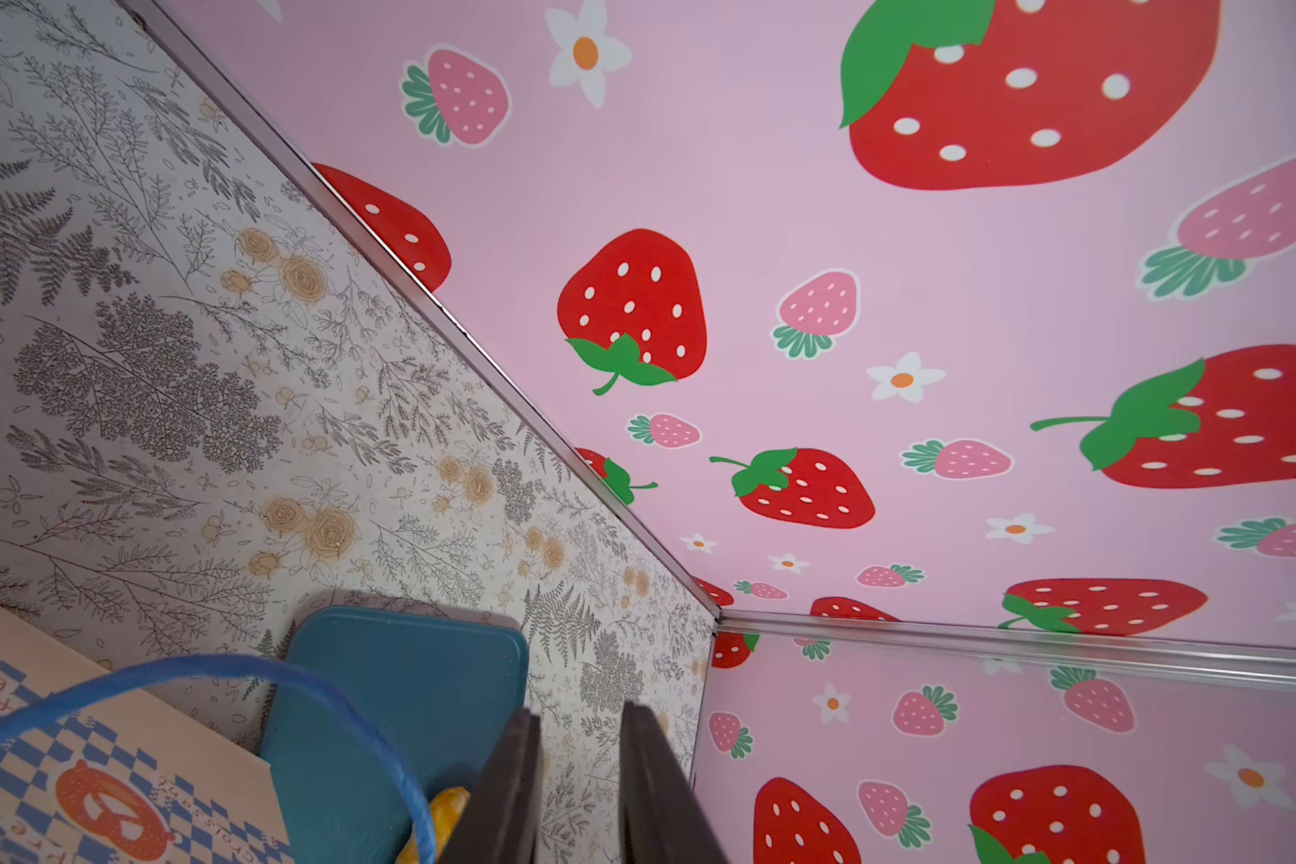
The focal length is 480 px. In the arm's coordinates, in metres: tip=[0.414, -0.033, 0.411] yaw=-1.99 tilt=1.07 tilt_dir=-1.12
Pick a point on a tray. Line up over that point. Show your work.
Tray: at (399, 687)
Spot straight below the gripper: (164, 630)
Offset right in the image ~ 0.178 m
Offset up in the image ~ -0.055 m
Image right, in the arm's axes = (cos(yaw), sin(yaw)) = (cos(-1.99), sin(-1.99)) = (-0.407, -0.913)
Image up, in the arm's axes = (-sin(yaw), cos(yaw)) = (0.913, -0.407)
Move = offset right * image right + offset up * image up = 0.178 * (-0.407, -0.913) + (-0.055) * (0.913, -0.407) = (-0.123, -0.140) m
New position = tip + move = (0.414, -0.033) + (-0.123, -0.140) = (0.291, -0.173) m
Length of the move = sqrt((-0.123)**2 + (-0.140)**2) = 0.186 m
Lined up before moving (within 0.02 m)? 0.186 >= 0.02, so no
